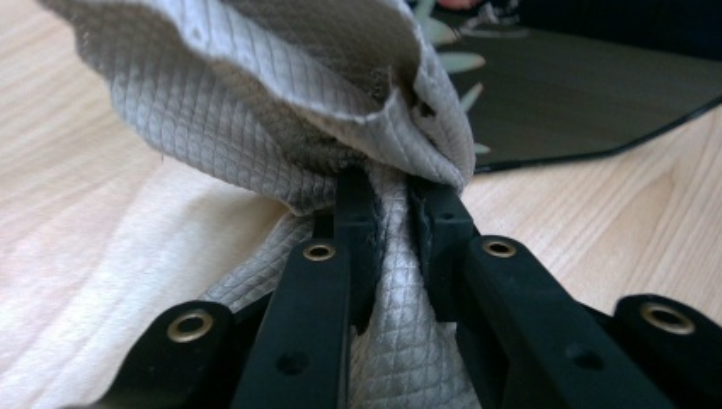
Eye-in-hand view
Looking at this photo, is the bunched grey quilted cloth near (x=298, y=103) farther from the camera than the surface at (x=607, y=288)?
Nope.
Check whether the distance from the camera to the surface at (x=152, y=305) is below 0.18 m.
Yep.
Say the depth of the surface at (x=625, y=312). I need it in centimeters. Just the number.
6.1
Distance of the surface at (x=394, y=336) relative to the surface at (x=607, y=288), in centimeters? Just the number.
8.8
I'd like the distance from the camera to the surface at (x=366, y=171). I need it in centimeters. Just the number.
10.3
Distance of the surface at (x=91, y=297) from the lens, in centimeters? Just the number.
10.3
